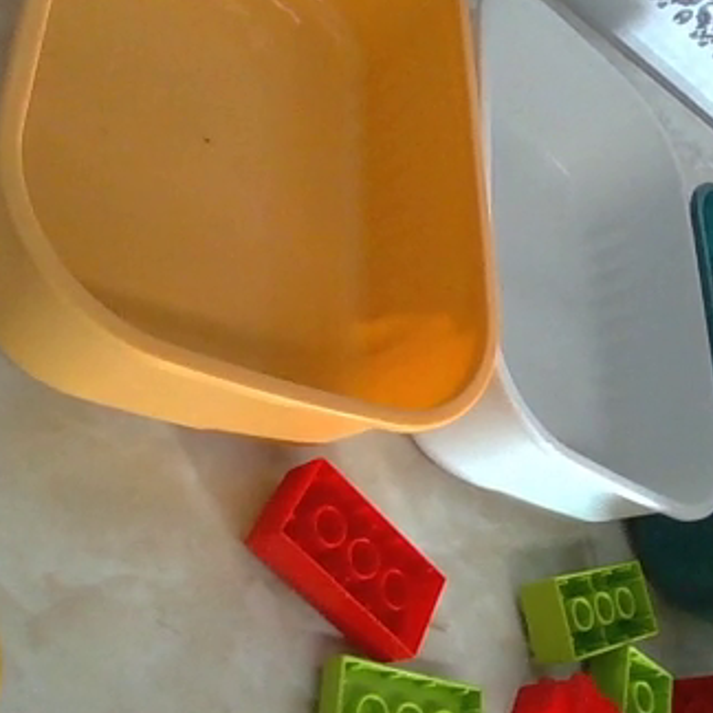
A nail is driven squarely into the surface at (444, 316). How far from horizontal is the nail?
13°
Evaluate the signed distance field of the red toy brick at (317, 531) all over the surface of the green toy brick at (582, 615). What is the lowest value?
6.2 cm
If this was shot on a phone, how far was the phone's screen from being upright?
44°
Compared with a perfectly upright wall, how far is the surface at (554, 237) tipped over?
87°
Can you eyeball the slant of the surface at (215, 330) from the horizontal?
2°
